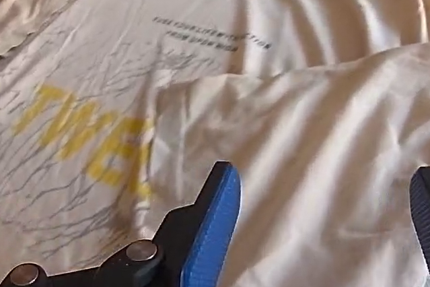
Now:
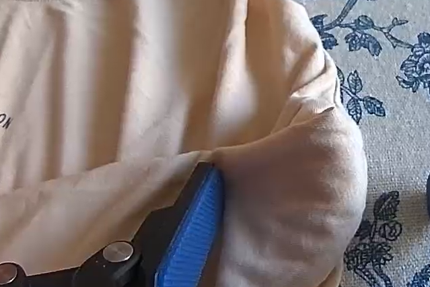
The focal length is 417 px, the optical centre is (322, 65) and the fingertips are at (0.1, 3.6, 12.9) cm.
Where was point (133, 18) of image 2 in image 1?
[350, 2]
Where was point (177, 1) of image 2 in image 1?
out of view
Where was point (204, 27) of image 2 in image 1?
[397, 9]
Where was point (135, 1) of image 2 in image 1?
out of view
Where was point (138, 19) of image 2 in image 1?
[354, 2]
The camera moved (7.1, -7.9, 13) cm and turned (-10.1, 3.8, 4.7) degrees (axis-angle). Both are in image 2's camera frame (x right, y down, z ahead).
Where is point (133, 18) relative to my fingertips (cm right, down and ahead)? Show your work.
In image 1: (350, 2)
Lens distortion: too large to triangulate
Depth ≈ 15.6 cm
Right of the camera ≈ -7.7 cm
Down from the camera ≈ -1.9 cm
From the fingertips = (right, down, depth) − fingertips = (-7.7, -1.9, 15.6) − (0.1, 3.6, 12.9) = (-7.8, -5.5, 2.7) cm
Would the fingertips close on that exact spot? no
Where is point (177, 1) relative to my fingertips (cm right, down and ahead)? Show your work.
In image 1: out of view, so can't triangulate
Depth ≈ 16.0 cm
Right of the camera ≈ -5.8 cm
Down from the camera ≈ -2.6 cm
From the fingertips = (right, down, depth) − fingertips = (-5.8, -2.6, 16.0) − (0.1, 3.6, 12.9) = (-5.9, -6.2, 3.1) cm
Would the fingertips close on that exact spot? no
